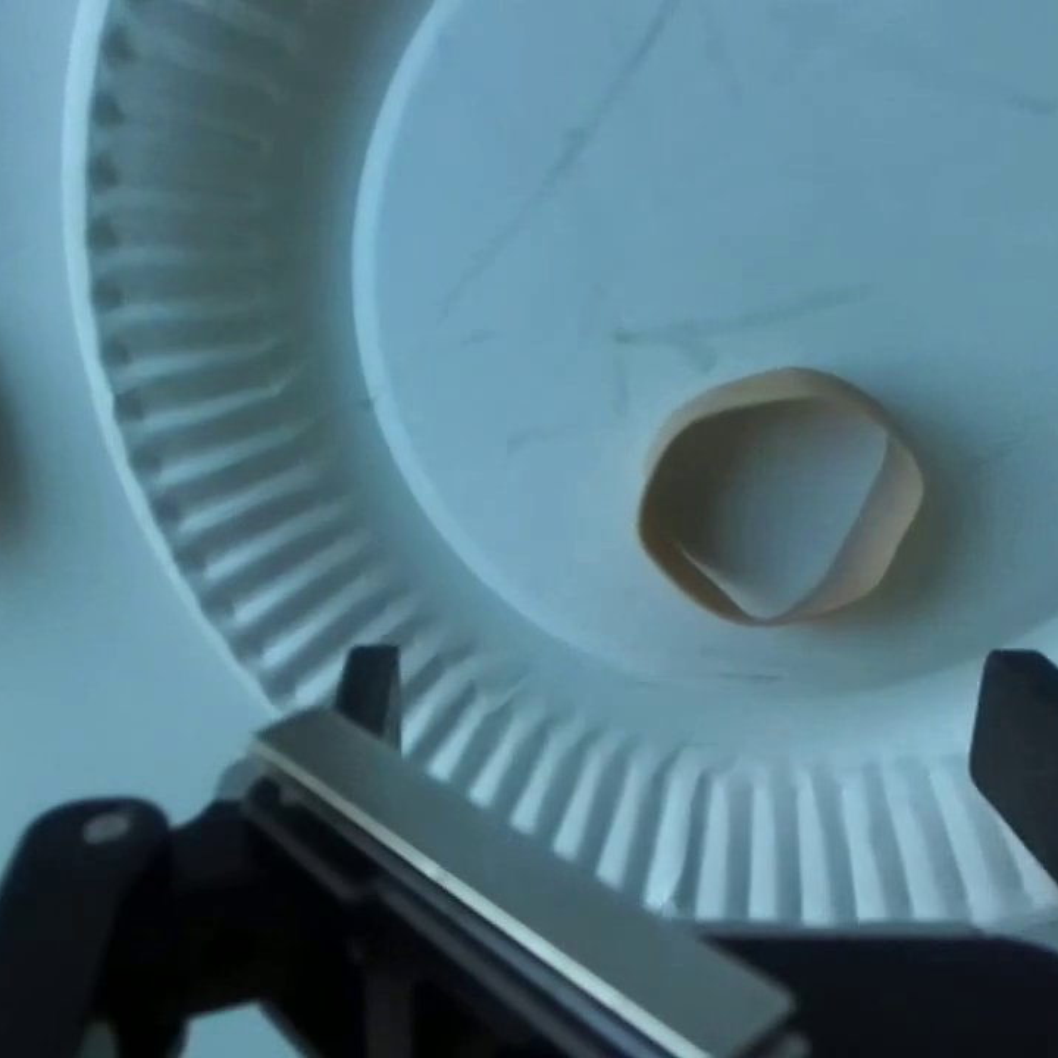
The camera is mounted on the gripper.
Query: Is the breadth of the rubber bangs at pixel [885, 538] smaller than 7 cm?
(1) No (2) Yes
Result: (2) Yes
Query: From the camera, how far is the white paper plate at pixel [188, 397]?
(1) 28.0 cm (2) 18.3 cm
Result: (2) 18.3 cm
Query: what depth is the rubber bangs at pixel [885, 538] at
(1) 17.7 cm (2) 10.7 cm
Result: (1) 17.7 cm
